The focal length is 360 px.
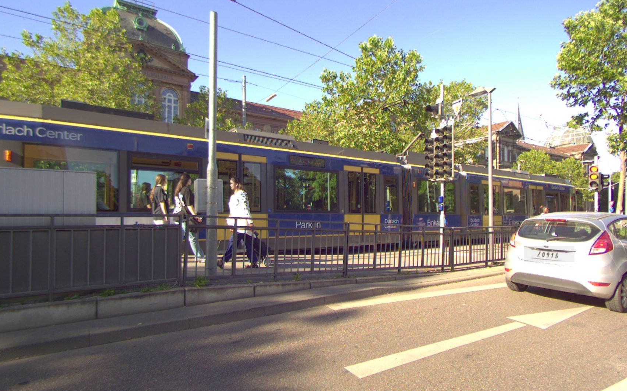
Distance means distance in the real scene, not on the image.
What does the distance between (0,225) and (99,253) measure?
0.96m

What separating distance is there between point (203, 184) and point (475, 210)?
13.2 m

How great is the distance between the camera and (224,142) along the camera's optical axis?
29.7 feet

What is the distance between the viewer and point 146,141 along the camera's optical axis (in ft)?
26.3

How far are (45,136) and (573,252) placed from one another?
9409mm

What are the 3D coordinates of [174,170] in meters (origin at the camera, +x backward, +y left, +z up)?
(-8.45, 3.24, 0.55)

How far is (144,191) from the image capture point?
7203 mm

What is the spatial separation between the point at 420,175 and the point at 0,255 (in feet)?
39.9

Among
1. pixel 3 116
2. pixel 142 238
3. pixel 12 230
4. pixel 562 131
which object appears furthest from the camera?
pixel 562 131

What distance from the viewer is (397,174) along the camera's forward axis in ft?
42.1

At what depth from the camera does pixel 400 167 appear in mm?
12832

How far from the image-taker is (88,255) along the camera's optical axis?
4215 millimetres

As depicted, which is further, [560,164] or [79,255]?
[560,164]

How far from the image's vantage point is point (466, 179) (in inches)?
596

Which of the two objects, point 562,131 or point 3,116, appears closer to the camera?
point 3,116

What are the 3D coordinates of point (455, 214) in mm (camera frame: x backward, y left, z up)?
(-14639, -5732, -724)

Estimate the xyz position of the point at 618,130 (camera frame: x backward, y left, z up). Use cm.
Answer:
(-1676, -1399, 285)

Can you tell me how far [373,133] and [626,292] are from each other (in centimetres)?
1873

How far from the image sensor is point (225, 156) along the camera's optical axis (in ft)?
29.9

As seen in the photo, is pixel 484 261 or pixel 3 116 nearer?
pixel 3 116

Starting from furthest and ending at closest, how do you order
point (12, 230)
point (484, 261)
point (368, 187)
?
point (368, 187), point (484, 261), point (12, 230)

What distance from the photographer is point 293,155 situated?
10.3 m

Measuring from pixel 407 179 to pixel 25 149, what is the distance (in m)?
11.0
